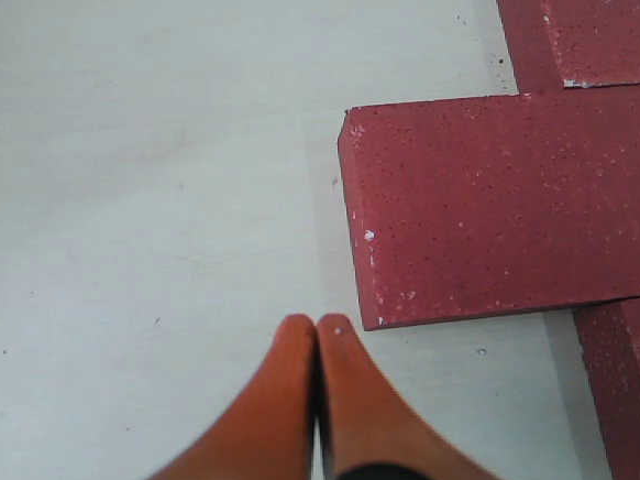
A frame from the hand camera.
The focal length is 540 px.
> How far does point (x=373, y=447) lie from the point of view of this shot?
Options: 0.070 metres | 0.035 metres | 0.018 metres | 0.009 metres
0.070 metres
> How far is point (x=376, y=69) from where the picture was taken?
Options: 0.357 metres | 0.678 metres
0.357 metres
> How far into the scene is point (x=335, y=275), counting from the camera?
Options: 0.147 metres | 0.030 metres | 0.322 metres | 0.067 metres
0.322 metres
